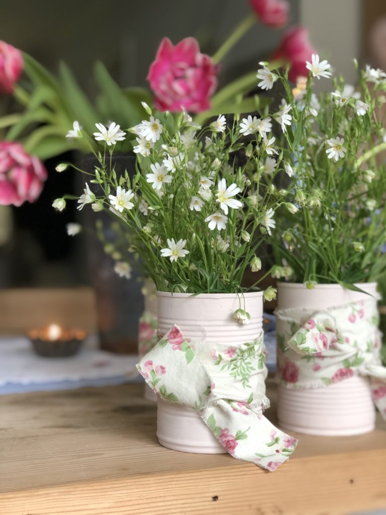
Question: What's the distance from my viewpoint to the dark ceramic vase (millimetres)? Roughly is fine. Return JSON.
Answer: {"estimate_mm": 928}

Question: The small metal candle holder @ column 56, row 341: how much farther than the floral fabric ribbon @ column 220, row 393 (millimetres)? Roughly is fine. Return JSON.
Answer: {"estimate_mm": 303}

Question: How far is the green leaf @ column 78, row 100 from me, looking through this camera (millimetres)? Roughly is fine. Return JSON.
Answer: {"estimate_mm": 874}

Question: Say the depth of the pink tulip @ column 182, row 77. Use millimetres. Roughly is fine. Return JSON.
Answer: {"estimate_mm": 844}

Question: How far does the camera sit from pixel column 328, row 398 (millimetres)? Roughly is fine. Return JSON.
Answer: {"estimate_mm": 696}

